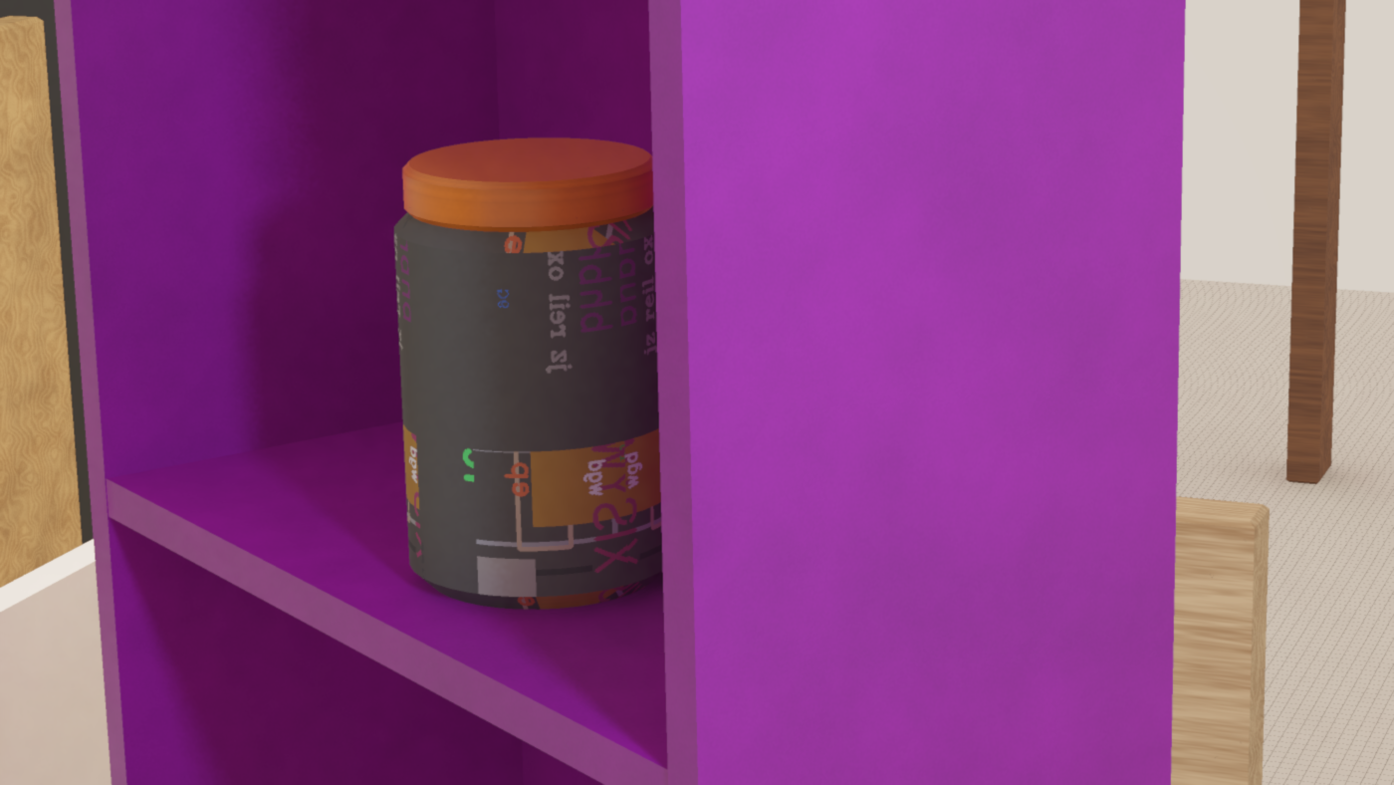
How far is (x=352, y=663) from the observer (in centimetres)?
116.9

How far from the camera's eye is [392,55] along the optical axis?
1128mm

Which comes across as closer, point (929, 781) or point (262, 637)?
point (929, 781)

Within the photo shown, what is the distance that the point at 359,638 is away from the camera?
0.953 meters

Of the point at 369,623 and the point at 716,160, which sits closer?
the point at 716,160

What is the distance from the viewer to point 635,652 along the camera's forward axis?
35.75 inches

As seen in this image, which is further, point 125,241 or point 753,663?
point 125,241

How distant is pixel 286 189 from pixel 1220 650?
45.57 inches

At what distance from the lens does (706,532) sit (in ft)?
2.597

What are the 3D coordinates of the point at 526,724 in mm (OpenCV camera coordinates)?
(-48, 93, 877)

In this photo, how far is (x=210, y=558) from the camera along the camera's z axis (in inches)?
40.70

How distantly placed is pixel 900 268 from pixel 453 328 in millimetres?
170

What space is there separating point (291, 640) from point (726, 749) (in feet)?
1.235

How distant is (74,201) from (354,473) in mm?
135

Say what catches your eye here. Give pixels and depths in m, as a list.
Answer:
- jar (531, 371): 0.922 m

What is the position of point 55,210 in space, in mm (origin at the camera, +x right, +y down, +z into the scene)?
(-594, -168, 2896)

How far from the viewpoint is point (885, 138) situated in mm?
800

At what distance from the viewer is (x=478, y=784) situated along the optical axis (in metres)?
1.213
